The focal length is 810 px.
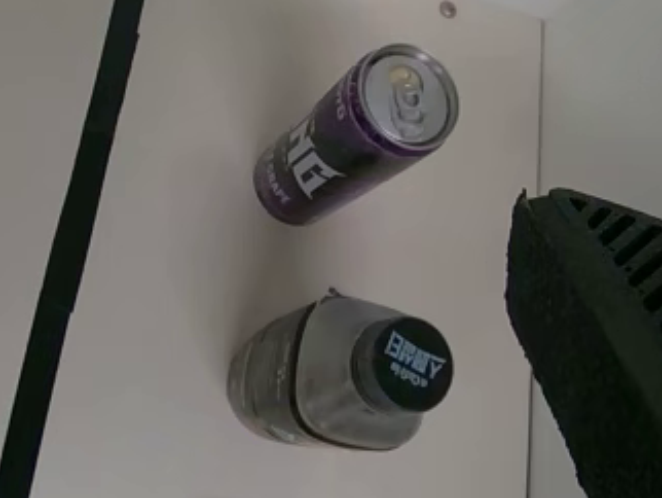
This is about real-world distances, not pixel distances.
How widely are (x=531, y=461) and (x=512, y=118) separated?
240 mm

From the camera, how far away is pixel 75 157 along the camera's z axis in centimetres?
46.3

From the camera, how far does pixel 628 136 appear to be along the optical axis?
52.1 centimetres

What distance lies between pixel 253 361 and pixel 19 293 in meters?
0.13

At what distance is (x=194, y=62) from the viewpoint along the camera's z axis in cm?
50.6

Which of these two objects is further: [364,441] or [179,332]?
[179,332]

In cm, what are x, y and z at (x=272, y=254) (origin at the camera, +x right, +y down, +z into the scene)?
(-3.7, 0.2, 50.1)

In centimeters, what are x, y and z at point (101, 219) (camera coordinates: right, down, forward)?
(-13.3, -1.7, 46.3)

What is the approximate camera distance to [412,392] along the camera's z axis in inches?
13.23

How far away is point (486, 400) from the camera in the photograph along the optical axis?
0.54 m

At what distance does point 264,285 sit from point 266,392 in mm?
103

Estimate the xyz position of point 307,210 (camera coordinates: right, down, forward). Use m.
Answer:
(-0.014, -0.023, 0.476)

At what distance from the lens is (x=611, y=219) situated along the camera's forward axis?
102 mm

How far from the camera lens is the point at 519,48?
2.018 feet

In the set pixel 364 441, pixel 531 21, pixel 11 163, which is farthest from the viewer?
pixel 531 21

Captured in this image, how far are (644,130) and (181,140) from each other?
28.8 centimetres

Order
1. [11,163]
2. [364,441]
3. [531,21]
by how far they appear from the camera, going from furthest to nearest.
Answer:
[531,21] → [11,163] → [364,441]

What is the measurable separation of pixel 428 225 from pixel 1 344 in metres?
0.28

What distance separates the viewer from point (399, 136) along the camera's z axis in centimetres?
37.8

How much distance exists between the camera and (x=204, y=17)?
1.690 feet

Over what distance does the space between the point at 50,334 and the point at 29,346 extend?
0.040ft

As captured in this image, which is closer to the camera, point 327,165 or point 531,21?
point 327,165

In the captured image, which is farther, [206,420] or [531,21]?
[531,21]
